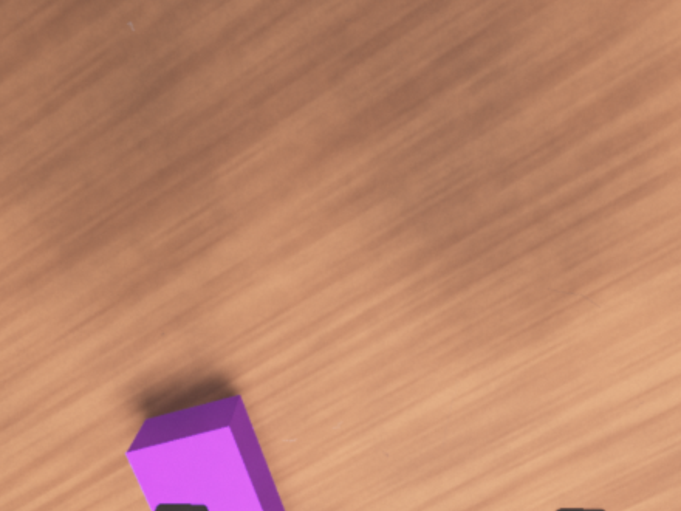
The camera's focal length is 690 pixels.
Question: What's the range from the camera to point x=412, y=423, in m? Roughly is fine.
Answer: The depth is 0.16m.

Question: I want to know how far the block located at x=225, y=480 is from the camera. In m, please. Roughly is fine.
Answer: The block located at x=225, y=480 sits about 0.15m away.

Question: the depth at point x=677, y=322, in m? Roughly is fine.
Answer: About 0.15m from the camera.

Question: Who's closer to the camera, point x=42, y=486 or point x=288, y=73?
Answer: Point x=288, y=73, by the look of it.

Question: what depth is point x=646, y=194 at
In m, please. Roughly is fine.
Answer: That's 0.14m.

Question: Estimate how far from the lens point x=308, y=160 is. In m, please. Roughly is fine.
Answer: Looks like 0.15m.

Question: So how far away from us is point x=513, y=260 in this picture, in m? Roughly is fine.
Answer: Its depth is about 0.15m.

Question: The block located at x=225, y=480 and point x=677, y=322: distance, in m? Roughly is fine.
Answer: It comes to 0.11m.

